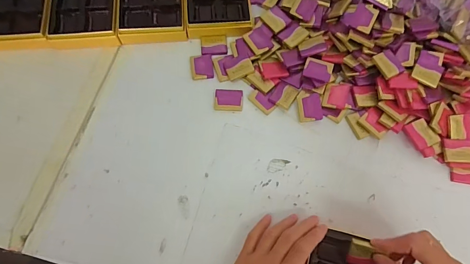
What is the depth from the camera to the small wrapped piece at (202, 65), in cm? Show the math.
Edges: (202, 54), (202, 79)
Actual span across the view ~ 3.6 cm
Span in pixels = 79 - 54 = 25 px
Focal length ~ 300 px
Distance from the camera = focal length * actual span / span in pixels = 300 * 3.6 / 25 = 43.2 cm
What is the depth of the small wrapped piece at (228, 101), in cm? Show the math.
Edges: (214, 99), (242, 99)
Actual span across the view ~ 4.0 cm
Span in pixels = 242 - 214 = 28 px
Distance from the camera = focal length * actual span / span in pixels = 300 * 4.0 / 28 = 42.9 cm
